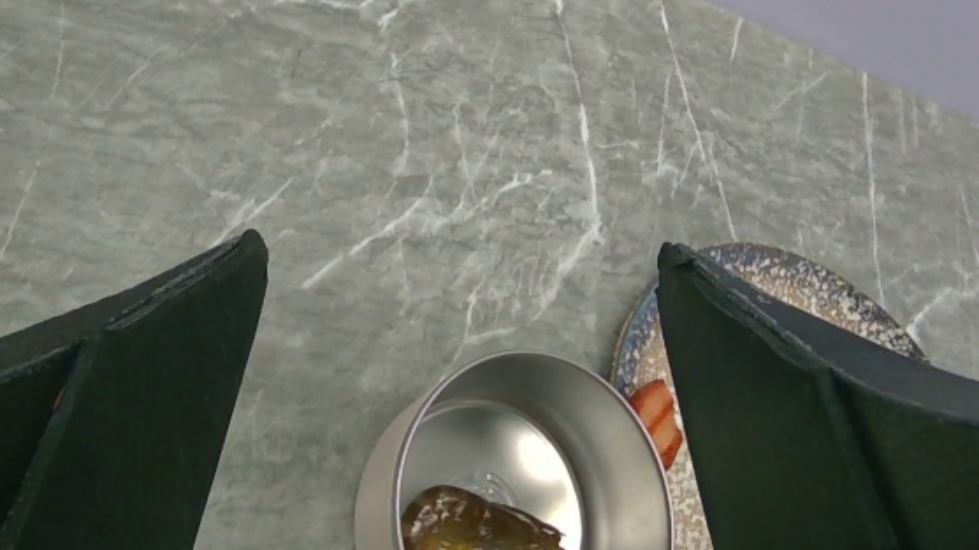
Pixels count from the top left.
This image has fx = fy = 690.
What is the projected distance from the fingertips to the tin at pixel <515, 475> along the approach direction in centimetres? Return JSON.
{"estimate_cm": 1}
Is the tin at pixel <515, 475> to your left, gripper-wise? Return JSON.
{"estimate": false}
